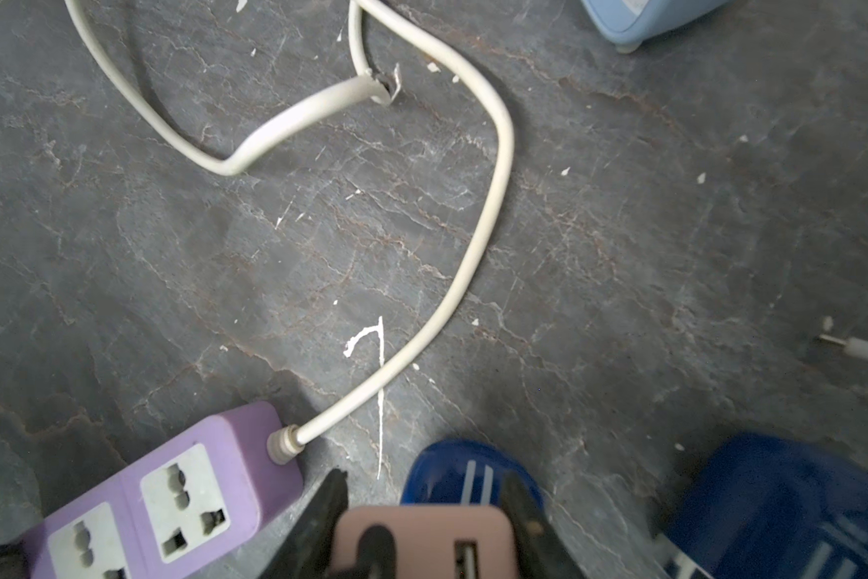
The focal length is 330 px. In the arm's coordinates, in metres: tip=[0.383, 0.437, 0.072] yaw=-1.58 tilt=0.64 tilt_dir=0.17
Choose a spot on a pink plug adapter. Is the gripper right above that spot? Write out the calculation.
Pink plug adapter: pixel (424, 544)
Going straight down, the gripper lands at: (430, 485)
Gap right in the image ~ 0.002 m
Gap up in the image ~ -0.003 m
Image right, in the arm's axes = (cos(yaw), sin(yaw)) = (cos(-1.58), sin(-1.58)) = (-0.009, -1.000)
Image up, in the arm's axes = (-sin(yaw), cos(yaw)) = (1.000, -0.009)
Move = gap right * image right + gap up * image up = 0.002 * (-0.009, -1.000) + (-0.003) * (1.000, -0.009) = (-0.003, -0.002) m
Goal = tip + move = (0.383, 0.437) + (-0.003, -0.002) = (0.380, 0.435) m
Distance to move = sqrt((-0.003)**2 + (-0.002)**2) = 0.004 m
Lined up (within 0.02 m)? 0.004 < 0.02, so yes
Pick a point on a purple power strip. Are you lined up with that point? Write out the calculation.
Purple power strip: pixel (186, 492)
Going straight down, the gripper lands at: (430, 485)
Gap right in the image ~ -0.104 m
Gap up in the image ~ -0.018 m
Image right, in the arm's axes = (cos(yaw), sin(yaw)) = (cos(-1.58), sin(-1.58)) = (-0.009, -1.000)
Image up, in the arm's axes = (-sin(yaw), cos(yaw)) = (1.000, -0.009)
Move = gap right * image right + gap up * image up = -0.104 * (-0.009, -1.000) + (-0.018) * (1.000, -0.009) = (-0.017, 0.104) m
Goal = tip + move = (0.383, 0.437) + (-0.017, 0.104) = (0.366, 0.541) m
Distance to move = sqrt((-0.017)**2 + 0.104**2) = 0.105 m
Lined up (within 0.02 m)? 0.105 >= 0.02, so no
